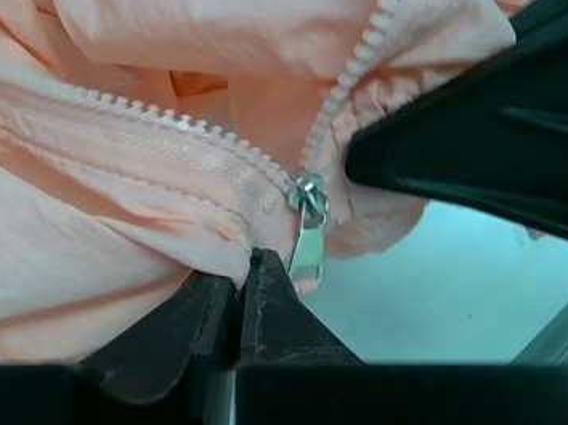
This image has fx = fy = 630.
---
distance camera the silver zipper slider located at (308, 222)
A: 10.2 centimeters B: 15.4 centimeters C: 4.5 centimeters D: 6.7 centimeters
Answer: B
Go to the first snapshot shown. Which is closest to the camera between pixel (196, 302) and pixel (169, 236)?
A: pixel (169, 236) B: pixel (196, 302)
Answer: B
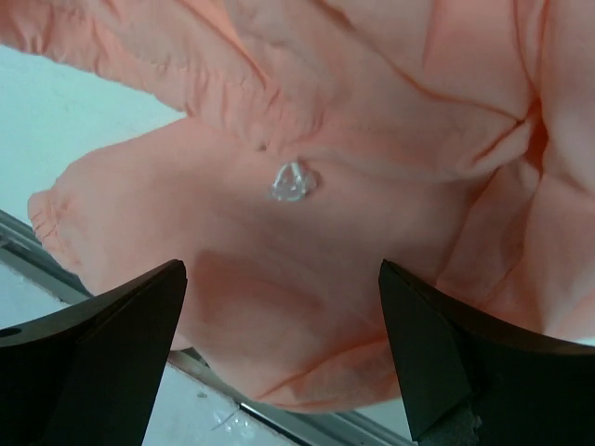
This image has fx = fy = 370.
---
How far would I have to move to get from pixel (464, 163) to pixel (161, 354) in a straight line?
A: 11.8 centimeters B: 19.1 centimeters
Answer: A
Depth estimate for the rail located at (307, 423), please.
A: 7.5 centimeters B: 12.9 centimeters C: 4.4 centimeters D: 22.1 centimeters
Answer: D
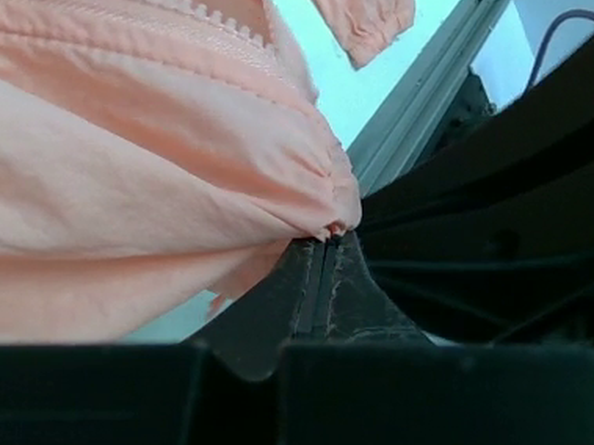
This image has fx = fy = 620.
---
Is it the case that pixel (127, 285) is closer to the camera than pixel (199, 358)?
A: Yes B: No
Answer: B
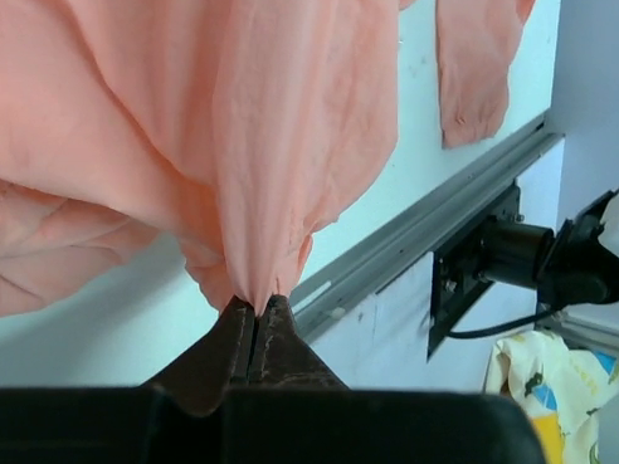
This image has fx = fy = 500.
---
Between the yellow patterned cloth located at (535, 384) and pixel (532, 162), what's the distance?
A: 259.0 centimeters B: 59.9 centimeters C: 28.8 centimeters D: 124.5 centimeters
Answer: C
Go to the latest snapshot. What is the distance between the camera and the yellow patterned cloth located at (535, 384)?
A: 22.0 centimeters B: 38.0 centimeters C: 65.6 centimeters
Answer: C
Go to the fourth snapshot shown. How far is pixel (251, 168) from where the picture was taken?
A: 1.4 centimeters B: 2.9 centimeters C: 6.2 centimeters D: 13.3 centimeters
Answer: D
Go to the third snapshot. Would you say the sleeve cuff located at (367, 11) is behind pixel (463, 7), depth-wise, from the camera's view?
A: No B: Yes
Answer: A
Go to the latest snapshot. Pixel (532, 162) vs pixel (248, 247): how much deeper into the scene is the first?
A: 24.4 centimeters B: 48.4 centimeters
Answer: B
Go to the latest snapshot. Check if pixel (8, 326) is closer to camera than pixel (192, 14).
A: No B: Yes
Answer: A
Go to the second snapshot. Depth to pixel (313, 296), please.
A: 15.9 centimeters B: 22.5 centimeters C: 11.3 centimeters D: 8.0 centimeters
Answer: A
